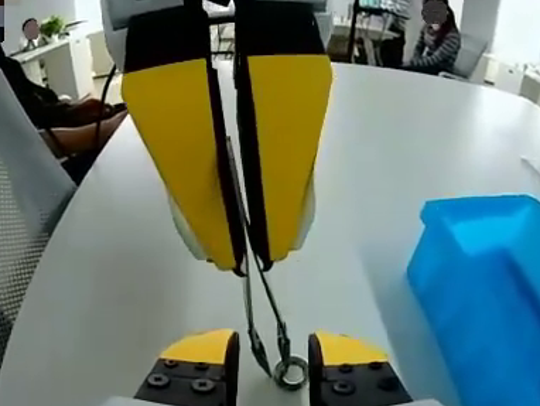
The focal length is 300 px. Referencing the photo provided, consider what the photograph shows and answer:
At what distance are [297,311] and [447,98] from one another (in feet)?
1.875

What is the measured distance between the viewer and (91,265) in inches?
6.85

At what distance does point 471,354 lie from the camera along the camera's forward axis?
0.351 ft

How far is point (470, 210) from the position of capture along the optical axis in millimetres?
157

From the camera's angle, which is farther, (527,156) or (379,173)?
(527,156)

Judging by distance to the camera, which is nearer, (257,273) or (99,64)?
(257,273)

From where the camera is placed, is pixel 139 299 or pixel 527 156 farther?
pixel 527 156

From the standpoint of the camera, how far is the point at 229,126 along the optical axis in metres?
0.341

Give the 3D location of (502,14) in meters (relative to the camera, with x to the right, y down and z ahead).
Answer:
(3.403, -2.758, 2.705)

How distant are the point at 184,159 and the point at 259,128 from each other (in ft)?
0.057

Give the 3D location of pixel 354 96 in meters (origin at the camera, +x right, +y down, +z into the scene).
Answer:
(0.136, -0.172, 0.450)

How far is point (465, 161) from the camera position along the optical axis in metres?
0.301

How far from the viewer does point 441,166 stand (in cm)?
28.9

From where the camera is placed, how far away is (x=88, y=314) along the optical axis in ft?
0.475

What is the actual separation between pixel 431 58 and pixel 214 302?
7.114ft

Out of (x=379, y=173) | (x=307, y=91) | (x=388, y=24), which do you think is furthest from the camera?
(x=388, y=24)

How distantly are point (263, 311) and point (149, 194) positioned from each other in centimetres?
14.2

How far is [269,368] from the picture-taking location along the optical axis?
0.129m

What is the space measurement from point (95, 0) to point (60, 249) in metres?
4.633

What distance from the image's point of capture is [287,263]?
0.609 feet

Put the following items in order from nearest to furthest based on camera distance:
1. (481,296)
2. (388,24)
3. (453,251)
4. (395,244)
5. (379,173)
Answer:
(481,296), (453,251), (395,244), (379,173), (388,24)

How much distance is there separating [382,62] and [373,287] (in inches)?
92.83

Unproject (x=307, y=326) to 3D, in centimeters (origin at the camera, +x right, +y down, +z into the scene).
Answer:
(2.0, 6.6, 15.1)
